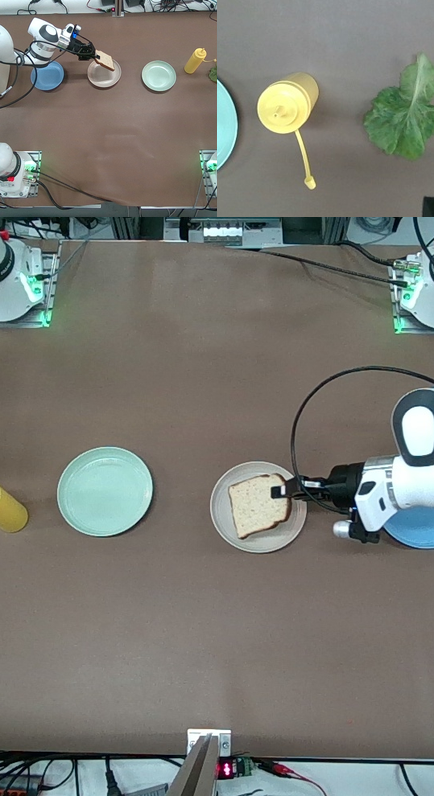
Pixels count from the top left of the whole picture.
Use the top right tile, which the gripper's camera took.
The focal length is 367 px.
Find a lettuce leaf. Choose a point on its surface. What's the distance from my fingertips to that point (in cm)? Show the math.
Where the fingertips would meet: at (318, 206), depth ≈ 16.4 cm
Lettuce leaf: at (405, 113), depth ≈ 58.1 cm
Forward = object depth - fingertip depth = 58.1 - 16.4 = 41.7 cm
Right of the fingertips ≈ 11.0 cm
Down from the fingertips ≈ 0.4 cm
Distance = √(forward² + right² + down²) = √(41.7² + 11.0² + 0.4²) = 43.1 cm
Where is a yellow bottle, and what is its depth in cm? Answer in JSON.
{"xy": [288, 104], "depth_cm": 43.6}
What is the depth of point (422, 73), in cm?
59.4
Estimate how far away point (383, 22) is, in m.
0.59
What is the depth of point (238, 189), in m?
0.62
